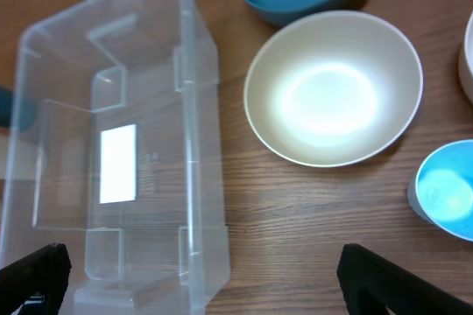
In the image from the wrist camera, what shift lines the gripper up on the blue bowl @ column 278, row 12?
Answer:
9.0 cm to the right and 8.7 cm up
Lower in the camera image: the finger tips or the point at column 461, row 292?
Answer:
the point at column 461, row 292
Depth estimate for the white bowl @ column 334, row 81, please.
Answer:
~34.6 cm
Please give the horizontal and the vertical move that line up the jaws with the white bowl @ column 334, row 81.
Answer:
16.3 cm to the right and 1.1 cm up
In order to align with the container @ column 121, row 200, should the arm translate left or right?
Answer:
left
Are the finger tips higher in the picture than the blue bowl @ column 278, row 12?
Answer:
no
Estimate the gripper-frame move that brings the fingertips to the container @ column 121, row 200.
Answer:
12.7 cm to the left, 18.1 cm down and 30.9 cm forward
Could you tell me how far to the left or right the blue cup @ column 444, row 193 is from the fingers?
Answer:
24.1 cm to the right
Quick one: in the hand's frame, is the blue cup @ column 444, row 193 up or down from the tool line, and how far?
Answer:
7.8 cm down
